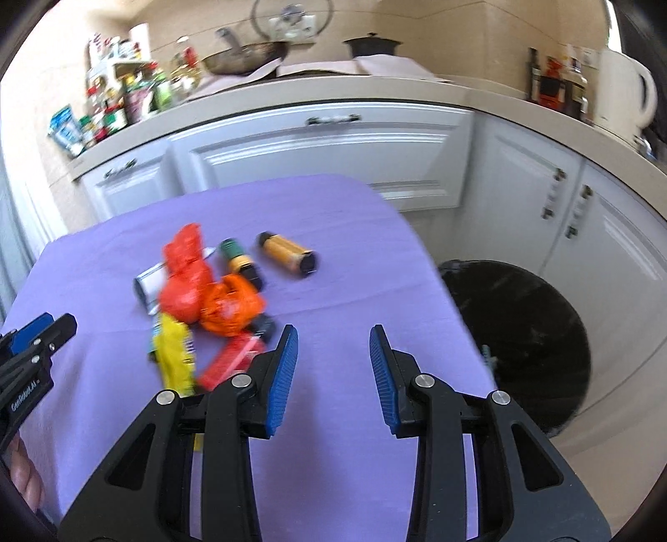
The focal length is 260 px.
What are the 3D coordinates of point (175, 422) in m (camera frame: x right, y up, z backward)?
(-0.047, -0.045, -0.055)

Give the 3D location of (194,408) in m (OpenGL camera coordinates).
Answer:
(-0.045, -0.045, -0.065)

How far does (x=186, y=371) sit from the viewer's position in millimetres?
139

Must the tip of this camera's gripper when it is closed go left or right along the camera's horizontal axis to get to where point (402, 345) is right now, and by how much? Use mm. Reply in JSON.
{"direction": "right", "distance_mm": 45}

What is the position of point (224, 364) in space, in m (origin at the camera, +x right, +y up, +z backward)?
(-0.069, -0.059, -0.142)

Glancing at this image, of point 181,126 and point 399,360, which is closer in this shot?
point 399,360

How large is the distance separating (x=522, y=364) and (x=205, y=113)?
0.83m

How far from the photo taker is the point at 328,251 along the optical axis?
252 mm

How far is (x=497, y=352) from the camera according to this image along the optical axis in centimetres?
38.3

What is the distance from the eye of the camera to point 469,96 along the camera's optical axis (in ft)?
1.70

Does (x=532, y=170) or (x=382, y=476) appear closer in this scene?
(x=382, y=476)

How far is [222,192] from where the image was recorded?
14.83 inches

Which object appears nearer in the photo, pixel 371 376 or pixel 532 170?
pixel 371 376

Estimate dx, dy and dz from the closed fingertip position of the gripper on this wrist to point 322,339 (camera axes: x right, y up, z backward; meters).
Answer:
(-0.009, -0.013, -0.048)

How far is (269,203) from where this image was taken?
0.34 meters

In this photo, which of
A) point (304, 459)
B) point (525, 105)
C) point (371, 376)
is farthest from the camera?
point (525, 105)

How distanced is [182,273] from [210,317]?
5.6 centimetres

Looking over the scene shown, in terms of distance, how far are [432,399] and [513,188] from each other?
64.9 centimetres

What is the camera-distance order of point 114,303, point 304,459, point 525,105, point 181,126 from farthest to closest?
point 181,126 > point 525,105 > point 114,303 > point 304,459

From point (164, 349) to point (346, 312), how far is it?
0.445ft

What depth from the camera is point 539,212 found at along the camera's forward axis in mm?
433

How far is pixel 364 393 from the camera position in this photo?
0.474 feet

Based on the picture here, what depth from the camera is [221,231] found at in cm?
29.5

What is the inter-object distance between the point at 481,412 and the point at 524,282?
360 millimetres

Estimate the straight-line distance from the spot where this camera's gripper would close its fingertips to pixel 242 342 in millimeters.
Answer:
66

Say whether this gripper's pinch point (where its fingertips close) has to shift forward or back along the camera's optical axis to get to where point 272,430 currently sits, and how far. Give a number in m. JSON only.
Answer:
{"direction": "back", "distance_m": 0.066}

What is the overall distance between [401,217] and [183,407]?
290mm
